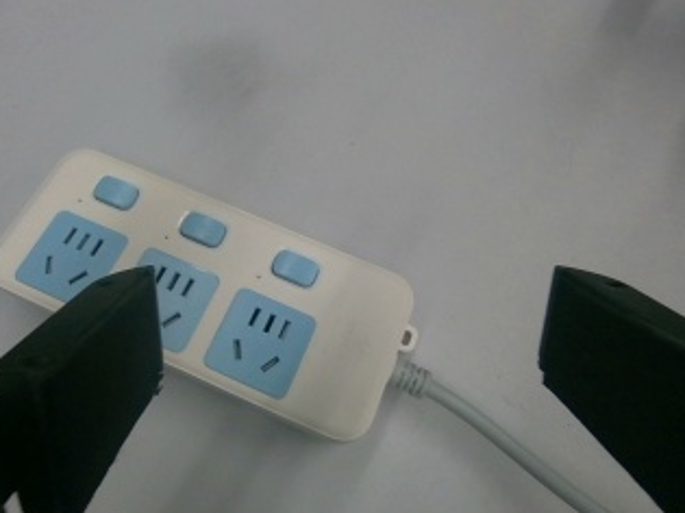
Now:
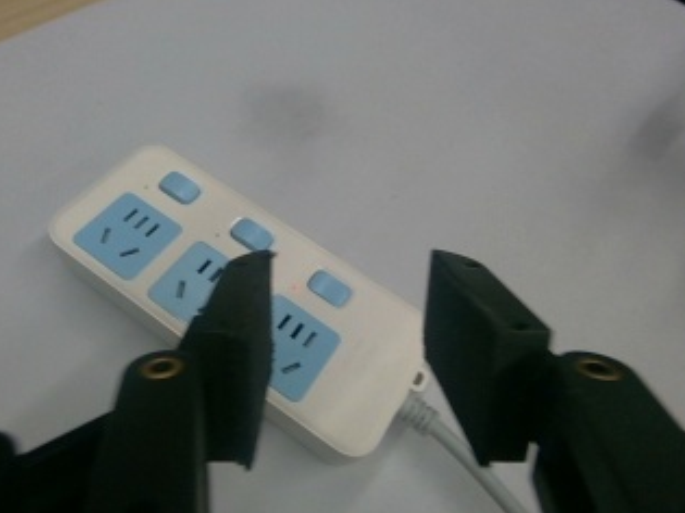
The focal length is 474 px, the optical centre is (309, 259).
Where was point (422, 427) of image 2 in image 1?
[416, 391]
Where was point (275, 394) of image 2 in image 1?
[258, 395]
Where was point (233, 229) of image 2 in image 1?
[182, 227]
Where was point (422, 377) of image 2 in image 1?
[411, 334]
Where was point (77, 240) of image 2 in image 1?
[19, 276]
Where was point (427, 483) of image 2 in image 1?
[431, 441]
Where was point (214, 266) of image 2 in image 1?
[169, 272]
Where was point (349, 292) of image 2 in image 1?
[317, 268]
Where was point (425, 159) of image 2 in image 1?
[379, 93]
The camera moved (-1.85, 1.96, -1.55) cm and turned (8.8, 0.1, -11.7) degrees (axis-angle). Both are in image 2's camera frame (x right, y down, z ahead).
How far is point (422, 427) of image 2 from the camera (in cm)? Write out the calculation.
Match in image 1: (416, 391)
Lens distortion: small
Without the rotation = (416, 391) rotated by (-8.8, -0.1, 11.7) degrees = (383, 494)
Parallax in y = 494 - 427 = 67 px
Pixels from centre = 494 - 259 = 235 px
Depth = (focal length * move down - pixels from centre * move ahead) / parallax = (474 * 1.96 - 235 * (-1.55)) / 67 = (929.04 - (-364.25)) / 67 = 1293.29 / 67 = 19.3 cm
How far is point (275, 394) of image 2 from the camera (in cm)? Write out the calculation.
Match in image 1: (258, 395)
Lens distortion: small
Without the rotation = (258, 395) rotated by (-8.8, -0.1, 11.7) degrees = (219, 463)
Parallax in y = 463 - 394 = 69 px
Pixels from centre = 463 - 259 = 204 px
Depth = (focal length * move down - pixels from centre * move ahead) / parallax = (474 * 1.96 - 204 * (-1.55)) / 69 = (929.04 - (-316.2)) / 69 = 1245.24 / 69 = 18.0 cm
